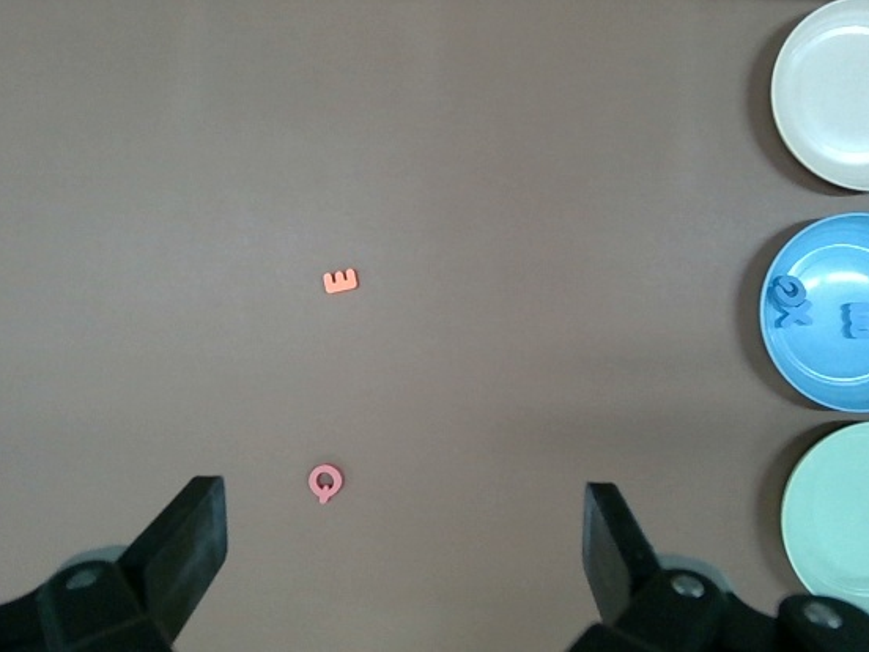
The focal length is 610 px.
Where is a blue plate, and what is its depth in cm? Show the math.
Position in the image: (850, 329)
Edge pixels: (851, 214), (851, 410)
Size in the image = 410 − 214 = 196 px
Actual size ≈ 19.6 cm
Distance = focal length × actual size / size in the image = 610 × 19.6 / 196 = 61.0 cm
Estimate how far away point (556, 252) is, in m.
0.628
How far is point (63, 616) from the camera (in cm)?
9.9
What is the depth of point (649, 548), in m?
0.120
